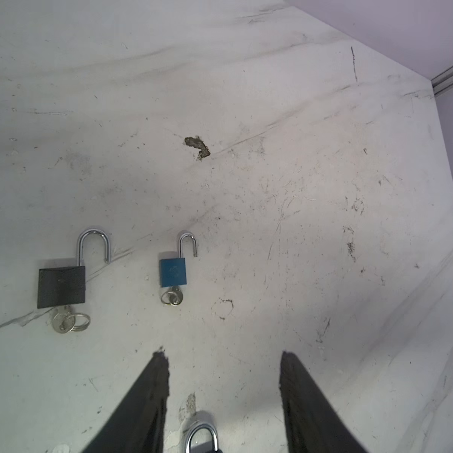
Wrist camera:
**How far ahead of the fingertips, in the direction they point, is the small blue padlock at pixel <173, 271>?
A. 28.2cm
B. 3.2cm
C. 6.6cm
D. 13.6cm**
D.

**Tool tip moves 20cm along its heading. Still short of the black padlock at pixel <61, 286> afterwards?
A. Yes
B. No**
B.

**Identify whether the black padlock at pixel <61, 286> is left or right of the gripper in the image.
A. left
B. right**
A.

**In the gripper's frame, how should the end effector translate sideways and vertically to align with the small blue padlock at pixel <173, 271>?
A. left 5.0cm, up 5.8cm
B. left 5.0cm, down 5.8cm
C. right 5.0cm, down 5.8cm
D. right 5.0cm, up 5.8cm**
B.

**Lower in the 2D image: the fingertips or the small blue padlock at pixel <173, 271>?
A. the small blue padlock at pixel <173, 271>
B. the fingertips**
B.

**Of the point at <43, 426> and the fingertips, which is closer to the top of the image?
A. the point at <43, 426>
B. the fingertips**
B.

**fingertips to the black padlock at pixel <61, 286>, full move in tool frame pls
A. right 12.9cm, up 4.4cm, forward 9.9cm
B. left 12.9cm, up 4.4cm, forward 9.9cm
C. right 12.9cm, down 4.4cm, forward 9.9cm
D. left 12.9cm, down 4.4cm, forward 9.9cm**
D.

